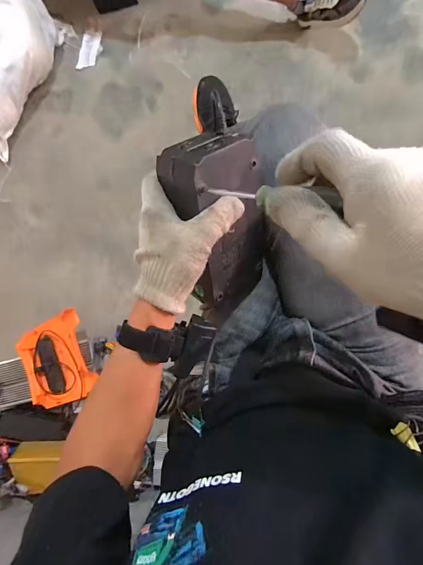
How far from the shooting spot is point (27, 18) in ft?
3.366

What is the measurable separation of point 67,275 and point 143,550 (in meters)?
1.012

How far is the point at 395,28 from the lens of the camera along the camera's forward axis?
105.0cm

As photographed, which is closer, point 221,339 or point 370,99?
point 221,339

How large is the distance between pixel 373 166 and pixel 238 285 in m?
0.260

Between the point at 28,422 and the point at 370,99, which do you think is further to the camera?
the point at 370,99

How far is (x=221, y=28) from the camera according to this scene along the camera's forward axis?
1.131 meters

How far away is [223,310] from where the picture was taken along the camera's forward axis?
0.420 m

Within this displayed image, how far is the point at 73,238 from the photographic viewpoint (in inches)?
43.58

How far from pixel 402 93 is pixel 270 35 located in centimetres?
47.8

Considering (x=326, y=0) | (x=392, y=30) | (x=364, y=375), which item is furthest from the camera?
(x=392, y=30)

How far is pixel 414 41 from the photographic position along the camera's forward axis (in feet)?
3.447

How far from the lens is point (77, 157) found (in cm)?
110.1

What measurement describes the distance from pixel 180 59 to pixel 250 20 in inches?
10.80

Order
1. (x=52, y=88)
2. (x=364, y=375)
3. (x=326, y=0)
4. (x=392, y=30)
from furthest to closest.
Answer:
(x=52, y=88) > (x=392, y=30) > (x=326, y=0) > (x=364, y=375)

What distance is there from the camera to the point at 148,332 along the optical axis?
0.328 metres

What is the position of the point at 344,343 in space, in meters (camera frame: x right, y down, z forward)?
(0.161, 0.074, 0.393)

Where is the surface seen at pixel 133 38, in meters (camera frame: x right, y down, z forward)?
(-0.285, -0.885, 1.177)

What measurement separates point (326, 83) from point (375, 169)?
1138 millimetres

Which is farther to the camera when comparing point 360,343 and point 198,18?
point 198,18

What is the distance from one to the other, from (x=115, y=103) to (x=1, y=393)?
1014 millimetres

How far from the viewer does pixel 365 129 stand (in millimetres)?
1103

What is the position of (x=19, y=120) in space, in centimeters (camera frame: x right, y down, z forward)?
(-69.0, -58.0, 116.3)
